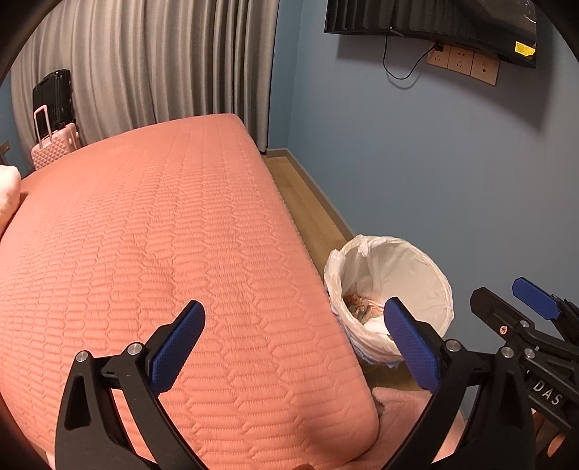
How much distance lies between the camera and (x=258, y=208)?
45.6 cm

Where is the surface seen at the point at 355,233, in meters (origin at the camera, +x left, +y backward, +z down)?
(-0.297, -1.039, -0.013)

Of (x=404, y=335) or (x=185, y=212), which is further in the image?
(x=185, y=212)

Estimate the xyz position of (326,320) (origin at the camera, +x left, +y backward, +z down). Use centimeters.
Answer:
(-4.8, -29.9, 12.0)

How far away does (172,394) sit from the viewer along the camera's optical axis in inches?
7.44

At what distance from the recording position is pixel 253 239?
0.390m

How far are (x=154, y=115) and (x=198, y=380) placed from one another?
1.654m

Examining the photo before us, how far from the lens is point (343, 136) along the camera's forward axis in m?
0.959

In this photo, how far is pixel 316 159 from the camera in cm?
127.0

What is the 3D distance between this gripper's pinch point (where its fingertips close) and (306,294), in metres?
0.202

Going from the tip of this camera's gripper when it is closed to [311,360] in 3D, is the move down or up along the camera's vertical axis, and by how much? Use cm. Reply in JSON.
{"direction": "down", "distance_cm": 12.5}

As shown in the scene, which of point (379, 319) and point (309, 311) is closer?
point (309, 311)

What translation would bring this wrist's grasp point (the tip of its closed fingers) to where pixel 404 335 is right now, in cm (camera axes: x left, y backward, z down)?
(-4.9, 4.9, 0.9)

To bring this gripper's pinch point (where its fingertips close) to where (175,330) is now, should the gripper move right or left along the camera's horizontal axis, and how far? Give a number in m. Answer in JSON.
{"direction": "left", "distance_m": 0.048}

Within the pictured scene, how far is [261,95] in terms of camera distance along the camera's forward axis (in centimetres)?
136.6

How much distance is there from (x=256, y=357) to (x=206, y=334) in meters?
0.073

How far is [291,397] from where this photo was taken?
0.212m

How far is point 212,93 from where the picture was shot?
47.27 inches

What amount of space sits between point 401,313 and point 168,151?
804 mm

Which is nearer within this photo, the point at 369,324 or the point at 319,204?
the point at 369,324

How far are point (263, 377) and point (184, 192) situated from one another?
1.406 feet

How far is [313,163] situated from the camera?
132.5 centimetres

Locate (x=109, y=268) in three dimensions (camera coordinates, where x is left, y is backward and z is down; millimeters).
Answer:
(334, -299, 60)

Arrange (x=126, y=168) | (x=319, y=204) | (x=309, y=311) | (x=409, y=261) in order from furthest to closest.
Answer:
(x=319, y=204)
(x=126, y=168)
(x=409, y=261)
(x=309, y=311)

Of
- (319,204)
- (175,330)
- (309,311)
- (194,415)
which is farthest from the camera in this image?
(319,204)

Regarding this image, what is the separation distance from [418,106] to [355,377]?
0.723 meters

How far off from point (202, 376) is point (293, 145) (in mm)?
1591
